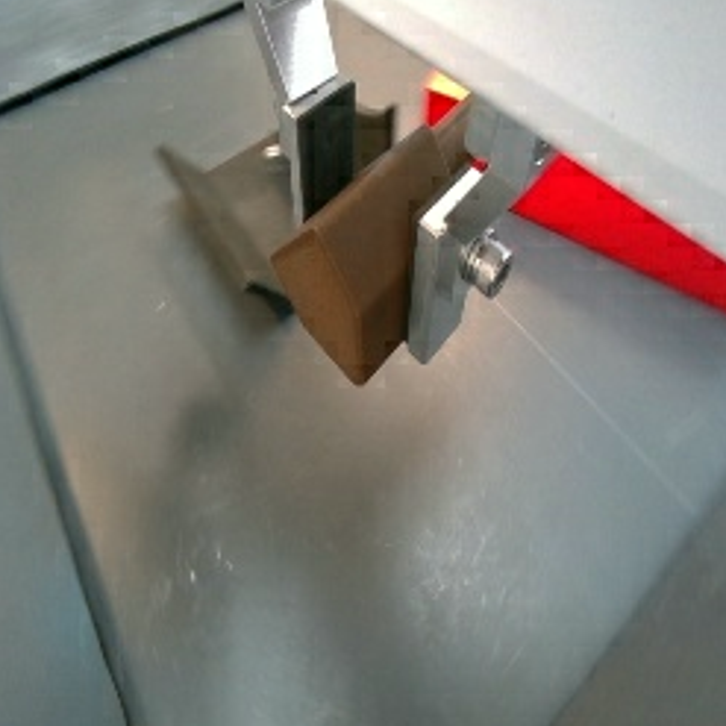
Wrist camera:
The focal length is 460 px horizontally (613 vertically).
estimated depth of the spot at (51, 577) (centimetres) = 20
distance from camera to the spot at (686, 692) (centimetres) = 17
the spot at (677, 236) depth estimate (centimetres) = 27
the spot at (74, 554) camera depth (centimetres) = 22
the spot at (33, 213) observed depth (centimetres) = 33
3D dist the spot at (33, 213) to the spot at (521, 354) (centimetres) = 35
